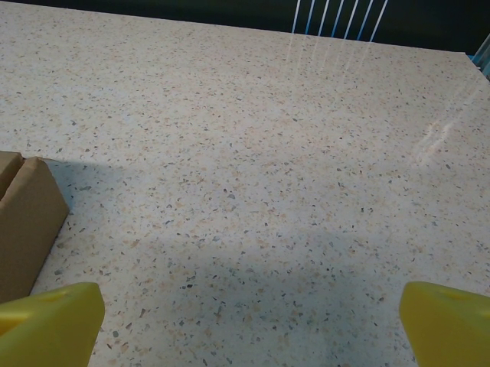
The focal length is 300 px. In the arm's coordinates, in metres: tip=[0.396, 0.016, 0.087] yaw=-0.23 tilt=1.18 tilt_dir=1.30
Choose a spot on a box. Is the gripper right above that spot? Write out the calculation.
Box: pixel (33, 206)
Going straight down, the gripper lands at: (235, 354)
Offset right in the image ≈ -0.109 m
Offset up in the image ≈ 0.059 m
Image right, in the arm's axes = (cos(yaw), sin(yaw)) = (cos(-0.23), sin(-0.23)) = (0.974, -0.228)
Image up, in the arm's axes = (-sin(yaw), cos(yaw)) = (0.228, 0.974)
Move = offset right × image right + offset up × image up = -0.109 × (0.974, -0.228) + 0.059 × (0.228, 0.974) = (-0.093, 0.082) m
New position = tip + move = (0.396, 0.016) + (-0.093, 0.082) = (0.303, 0.098) m
Distance to move = √((-0.093)² + 0.082²) = 0.124 m
Lined up (within 0.02 m)? 0.124 ≥ 0.02, so no
